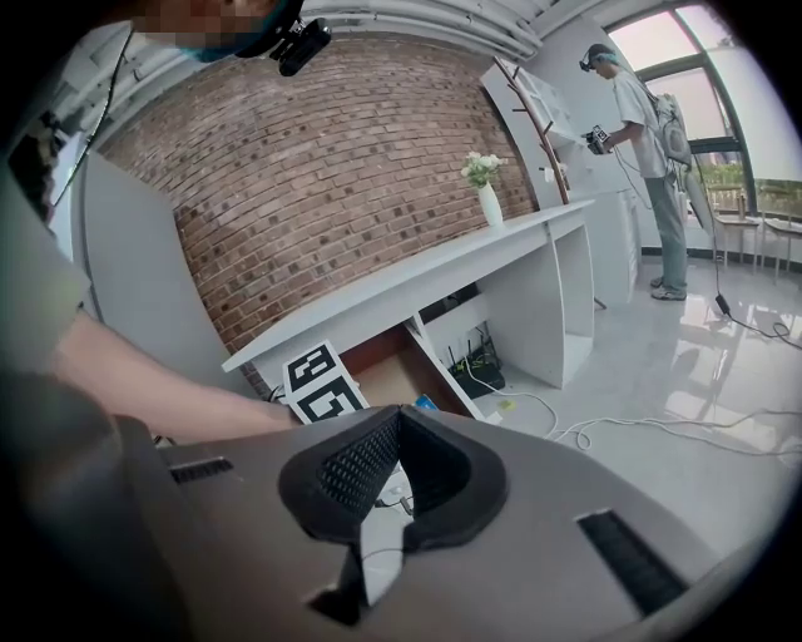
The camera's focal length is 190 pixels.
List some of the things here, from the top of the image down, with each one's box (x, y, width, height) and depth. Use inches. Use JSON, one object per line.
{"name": "white flower bouquet", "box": [461, 152, 47, 36], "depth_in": 23.6}
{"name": "white vase", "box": [477, 183, 27, 44], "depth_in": 26.8}
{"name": "white desk", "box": [223, 201, 371, 218], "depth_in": 23.5}

